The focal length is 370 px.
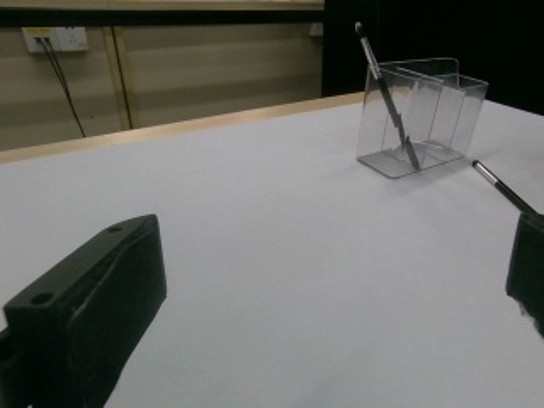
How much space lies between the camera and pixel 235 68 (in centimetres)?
162.1

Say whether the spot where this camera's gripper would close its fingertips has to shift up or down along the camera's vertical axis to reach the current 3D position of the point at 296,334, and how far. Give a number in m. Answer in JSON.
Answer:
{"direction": "down", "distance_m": 0.065}

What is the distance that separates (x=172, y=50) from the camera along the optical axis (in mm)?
1445

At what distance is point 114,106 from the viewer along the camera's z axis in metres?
1.417

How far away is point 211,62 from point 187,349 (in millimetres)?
1521

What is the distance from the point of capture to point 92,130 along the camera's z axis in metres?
1.407

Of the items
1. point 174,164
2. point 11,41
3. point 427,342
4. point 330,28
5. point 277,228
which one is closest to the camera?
point 427,342

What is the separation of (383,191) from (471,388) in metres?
0.198

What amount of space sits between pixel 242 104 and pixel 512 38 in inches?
44.12

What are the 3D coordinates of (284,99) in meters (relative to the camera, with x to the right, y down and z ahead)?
(0.067, -0.521, 1.842)

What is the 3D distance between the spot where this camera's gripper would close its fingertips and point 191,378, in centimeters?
11.9

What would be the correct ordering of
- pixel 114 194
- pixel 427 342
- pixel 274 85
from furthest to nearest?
pixel 274 85
pixel 114 194
pixel 427 342

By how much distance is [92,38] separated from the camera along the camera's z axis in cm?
127.7

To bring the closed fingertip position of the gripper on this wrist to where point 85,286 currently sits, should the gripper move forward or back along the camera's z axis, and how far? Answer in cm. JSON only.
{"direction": "back", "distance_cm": 4.8}

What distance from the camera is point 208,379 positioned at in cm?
18.1

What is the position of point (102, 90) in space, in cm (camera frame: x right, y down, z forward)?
(-60.4, -40.6, 136.8)

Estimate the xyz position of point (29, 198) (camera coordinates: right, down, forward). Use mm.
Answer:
(-201, -5, 322)

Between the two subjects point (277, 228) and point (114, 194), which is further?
point (114, 194)

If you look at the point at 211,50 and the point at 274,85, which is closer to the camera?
the point at 211,50

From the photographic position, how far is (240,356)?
0.193 metres

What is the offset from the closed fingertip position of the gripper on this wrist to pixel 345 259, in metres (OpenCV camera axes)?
(0.035, 0.032, 0.146)

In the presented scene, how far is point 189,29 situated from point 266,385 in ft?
4.953

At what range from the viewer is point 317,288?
0.235 metres

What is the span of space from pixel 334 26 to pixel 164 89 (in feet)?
2.297

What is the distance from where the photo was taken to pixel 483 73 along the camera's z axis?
0.969m

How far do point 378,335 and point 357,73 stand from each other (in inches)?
51.24

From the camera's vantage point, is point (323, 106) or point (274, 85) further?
point (274, 85)
